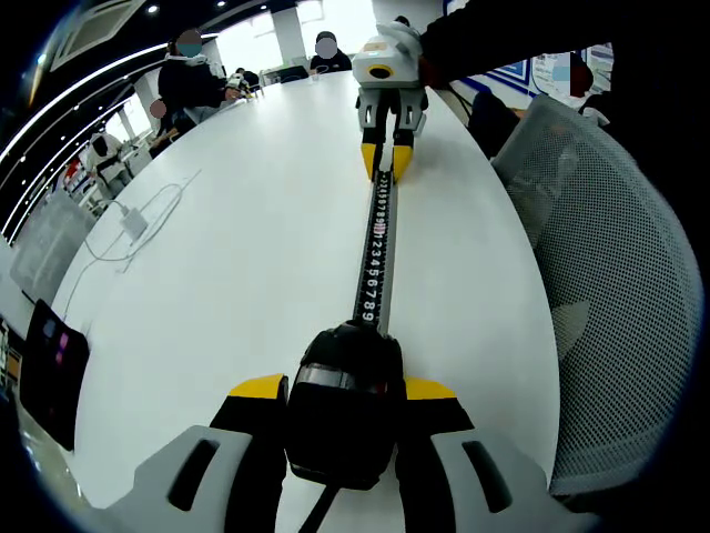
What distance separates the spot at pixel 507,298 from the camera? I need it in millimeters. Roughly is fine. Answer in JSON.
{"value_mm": 177}
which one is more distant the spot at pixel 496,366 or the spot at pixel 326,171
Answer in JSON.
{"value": "spot at pixel 326,171"}
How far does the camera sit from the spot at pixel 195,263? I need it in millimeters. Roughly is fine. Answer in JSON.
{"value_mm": 248}
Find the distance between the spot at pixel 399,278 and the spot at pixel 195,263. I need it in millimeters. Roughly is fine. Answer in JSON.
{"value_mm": 240}
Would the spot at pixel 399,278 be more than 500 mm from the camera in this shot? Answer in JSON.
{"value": false}
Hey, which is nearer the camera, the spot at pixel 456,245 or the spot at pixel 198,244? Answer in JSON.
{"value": "spot at pixel 456,245"}
